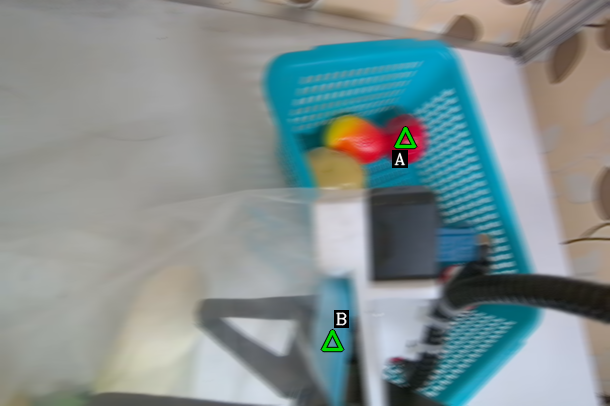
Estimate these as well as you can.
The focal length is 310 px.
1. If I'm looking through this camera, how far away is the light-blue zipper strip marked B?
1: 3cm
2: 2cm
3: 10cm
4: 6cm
3
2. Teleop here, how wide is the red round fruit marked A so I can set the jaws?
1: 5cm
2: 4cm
1
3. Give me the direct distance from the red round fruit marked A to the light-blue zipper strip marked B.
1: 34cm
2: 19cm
1
